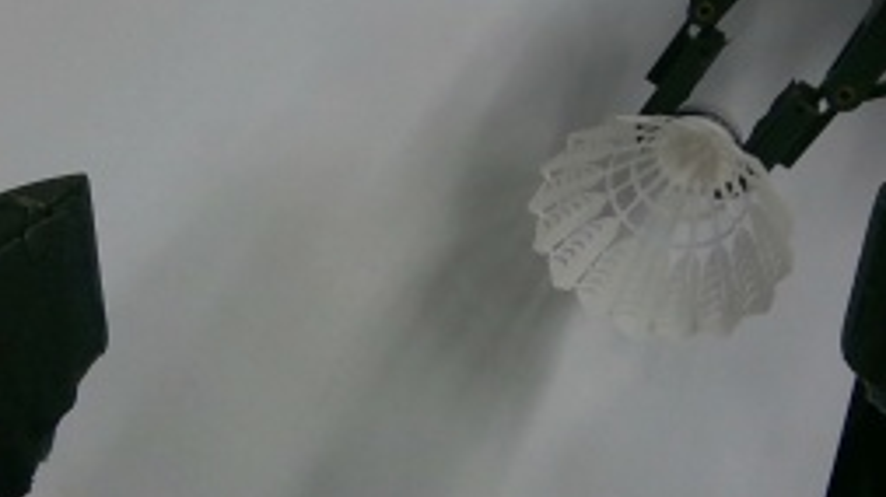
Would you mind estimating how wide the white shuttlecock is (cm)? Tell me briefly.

The white shuttlecock has a width of 6.7cm.

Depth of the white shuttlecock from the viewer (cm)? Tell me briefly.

From the lens, the white shuttlecock is about 23.2cm away.

